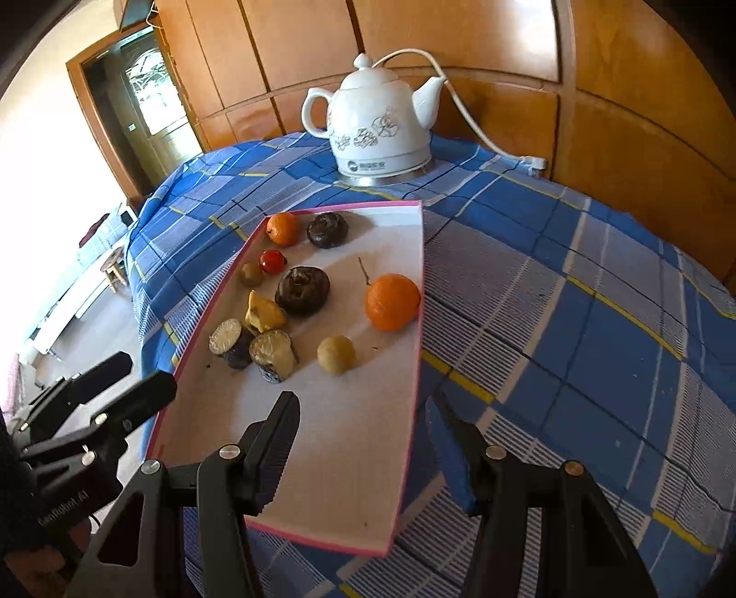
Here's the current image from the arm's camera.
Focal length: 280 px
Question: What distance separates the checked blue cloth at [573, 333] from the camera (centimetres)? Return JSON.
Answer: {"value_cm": 18.8}

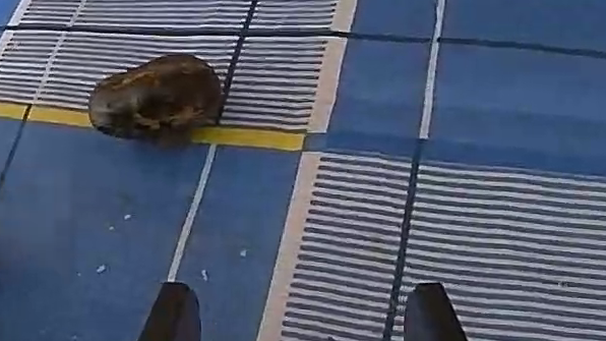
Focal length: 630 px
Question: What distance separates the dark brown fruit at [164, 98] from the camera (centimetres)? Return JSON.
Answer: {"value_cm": 20.8}

